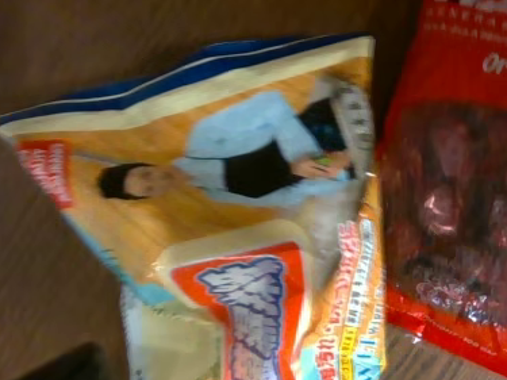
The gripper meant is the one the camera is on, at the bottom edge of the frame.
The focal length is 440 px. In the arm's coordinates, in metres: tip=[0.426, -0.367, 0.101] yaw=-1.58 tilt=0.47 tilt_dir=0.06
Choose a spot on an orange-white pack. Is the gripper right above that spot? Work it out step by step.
Orange-white pack: pixel (150, 149)
Where the gripper would land: (320, 290)
Offset right in the picture ≈ -0.062 m
Offset up in the picture ≈ 0.058 m
Picture right, in the arm's axes = (cos(yaw), sin(yaw)) = (cos(-1.58), sin(-1.58)) = (-0.009, -1.000)
Picture up, in the arm's axes = (-sin(yaw), cos(yaw)) = (1.000, -0.009)
Move = offset right * picture right + offset up * picture up = -0.062 * (-0.009, -1.000) + 0.058 * (1.000, -0.009) = (0.059, 0.061) m
Target = tip + move = (0.426, -0.367) + (0.059, 0.061) = (0.485, -0.306) m
Distance to move = sqrt(0.059^2 + 0.061^2) = 0.085 m
Lined up (within 0.02 m)? 0.085 >= 0.02, so no
